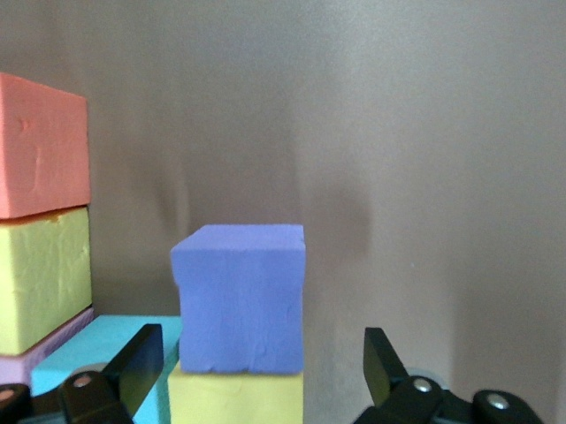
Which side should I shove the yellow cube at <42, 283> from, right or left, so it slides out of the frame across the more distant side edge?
left
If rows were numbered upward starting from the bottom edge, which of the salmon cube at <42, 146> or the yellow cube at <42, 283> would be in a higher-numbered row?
the salmon cube
